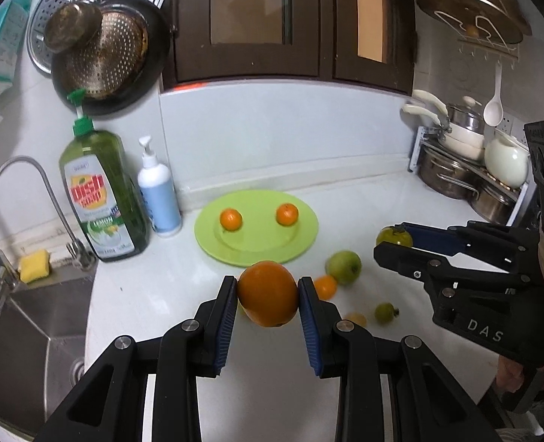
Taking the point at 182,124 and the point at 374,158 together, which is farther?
the point at 374,158

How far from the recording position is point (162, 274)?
330mm

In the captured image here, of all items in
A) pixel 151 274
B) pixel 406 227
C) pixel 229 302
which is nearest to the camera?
pixel 229 302

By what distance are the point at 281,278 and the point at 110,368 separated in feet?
0.29

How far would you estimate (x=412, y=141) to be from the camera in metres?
0.65

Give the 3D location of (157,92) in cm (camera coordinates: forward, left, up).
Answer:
(32.9, 20.5, 23.3)

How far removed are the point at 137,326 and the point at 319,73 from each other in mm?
643

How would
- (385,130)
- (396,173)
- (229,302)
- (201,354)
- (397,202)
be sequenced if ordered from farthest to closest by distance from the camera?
(396,173)
(385,130)
(397,202)
(229,302)
(201,354)

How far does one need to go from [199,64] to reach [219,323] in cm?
49.1

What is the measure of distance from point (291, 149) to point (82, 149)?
16.54 inches

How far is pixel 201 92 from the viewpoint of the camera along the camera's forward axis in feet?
1.19

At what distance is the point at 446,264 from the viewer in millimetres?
103

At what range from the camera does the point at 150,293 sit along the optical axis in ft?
0.98

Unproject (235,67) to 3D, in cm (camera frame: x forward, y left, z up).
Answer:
(41.4, 7.7, 33.4)

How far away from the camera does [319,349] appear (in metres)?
0.07

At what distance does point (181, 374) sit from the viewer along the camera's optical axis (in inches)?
2.08

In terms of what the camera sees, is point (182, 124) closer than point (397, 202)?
Yes

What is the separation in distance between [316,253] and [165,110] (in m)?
0.37

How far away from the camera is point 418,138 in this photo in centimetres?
59.6

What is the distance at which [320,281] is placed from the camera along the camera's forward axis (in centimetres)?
29.4

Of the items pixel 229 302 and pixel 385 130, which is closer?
pixel 229 302

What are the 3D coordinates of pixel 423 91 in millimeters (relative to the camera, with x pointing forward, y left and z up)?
(465, -425, 363)

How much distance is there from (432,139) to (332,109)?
0.39 m
